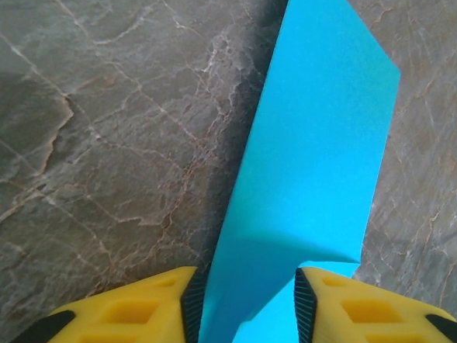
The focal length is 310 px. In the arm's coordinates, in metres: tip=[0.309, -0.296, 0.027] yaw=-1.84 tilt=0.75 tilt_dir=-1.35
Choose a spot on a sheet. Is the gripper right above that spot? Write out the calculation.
Sheet: at (318, 151)
Spot straight below the gripper: (233, 271)
Gap right in the picture ~ 0.042 m
Gap up in the picture ~ 0.036 m
Picture right, in the arm's axes = (cos(yaw), sin(yaw)) = (cos(-1.84), sin(-1.84)) = (-0.266, -0.964)
Picture up, in the arm's axes = (-sin(yaw), cos(yaw)) = (0.964, -0.266)
Move = gap right * picture right + gap up * picture up = 0.042 * (-0.266, -0.964) + 0.036 * (0.964, -0.266) = (0.024, -0.050) m
Goal = tip + move = (0.309, -0.296) + (0.024, -0.050) = (0.333, -0.346) m
Distance to move = sqrt(0.024**2 + (-0.050)**2) = 0.055 m
Lined up (within 0.02 m)? 0.055 >= 0.02, so no
